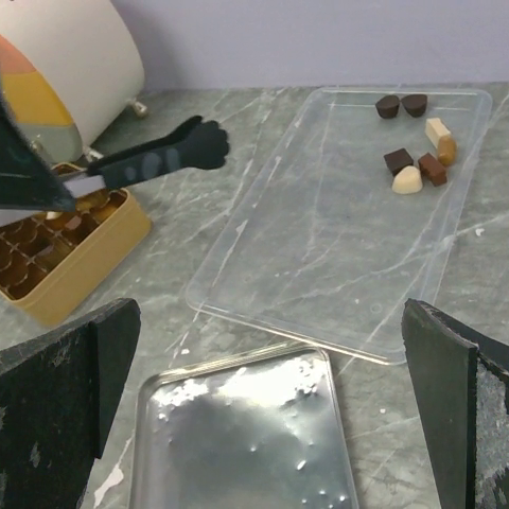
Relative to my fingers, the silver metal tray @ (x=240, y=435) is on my left.
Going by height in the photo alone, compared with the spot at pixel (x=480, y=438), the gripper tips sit higher.
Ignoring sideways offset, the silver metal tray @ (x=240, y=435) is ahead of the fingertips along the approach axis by 5.2 cm.
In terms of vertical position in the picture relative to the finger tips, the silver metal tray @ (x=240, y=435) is further down.
